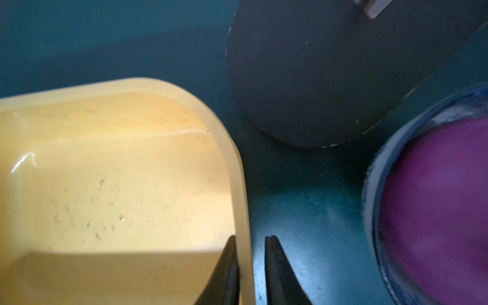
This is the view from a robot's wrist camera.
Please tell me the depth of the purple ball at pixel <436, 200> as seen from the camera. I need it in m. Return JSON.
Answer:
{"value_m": 0.071}
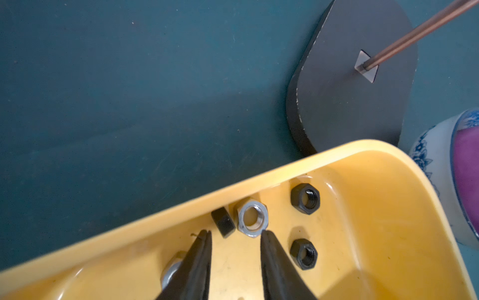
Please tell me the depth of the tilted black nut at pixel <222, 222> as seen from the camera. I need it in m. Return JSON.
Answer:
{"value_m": 0.120}
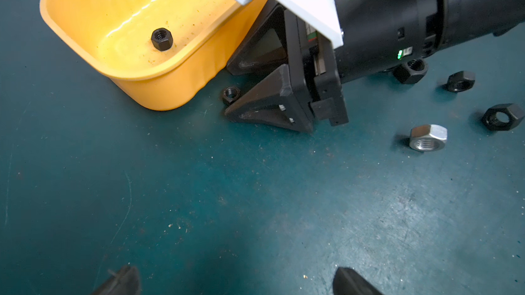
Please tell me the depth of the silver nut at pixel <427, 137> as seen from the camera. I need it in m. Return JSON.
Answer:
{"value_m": 0.174}
